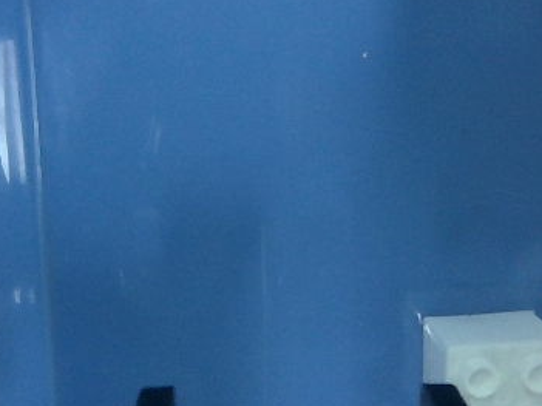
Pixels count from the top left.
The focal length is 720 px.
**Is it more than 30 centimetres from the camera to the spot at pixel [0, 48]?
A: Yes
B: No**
B

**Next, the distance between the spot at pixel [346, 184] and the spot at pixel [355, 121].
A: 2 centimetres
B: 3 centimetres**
A

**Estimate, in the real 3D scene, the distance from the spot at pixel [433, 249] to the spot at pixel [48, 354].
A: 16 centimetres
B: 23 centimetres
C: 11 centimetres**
C

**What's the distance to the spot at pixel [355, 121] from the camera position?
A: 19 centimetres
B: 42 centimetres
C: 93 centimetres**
A

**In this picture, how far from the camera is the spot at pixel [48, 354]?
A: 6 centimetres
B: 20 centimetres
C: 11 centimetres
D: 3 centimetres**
B

